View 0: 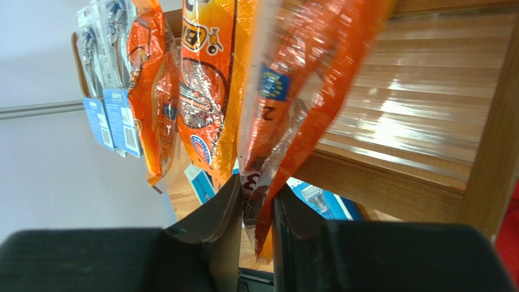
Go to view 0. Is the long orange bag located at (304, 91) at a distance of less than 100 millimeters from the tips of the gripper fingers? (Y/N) Y
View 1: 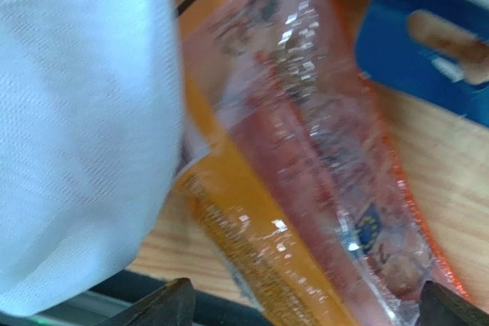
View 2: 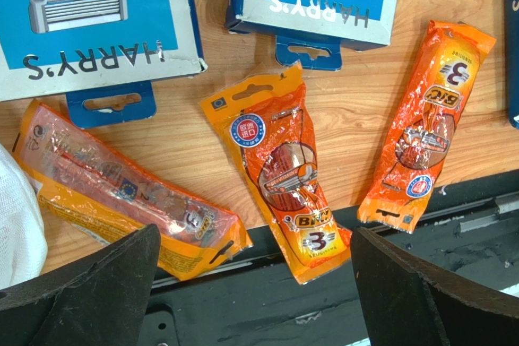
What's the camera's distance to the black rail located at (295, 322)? 331 millimeters
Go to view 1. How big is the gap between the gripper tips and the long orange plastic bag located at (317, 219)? 36 millimeters
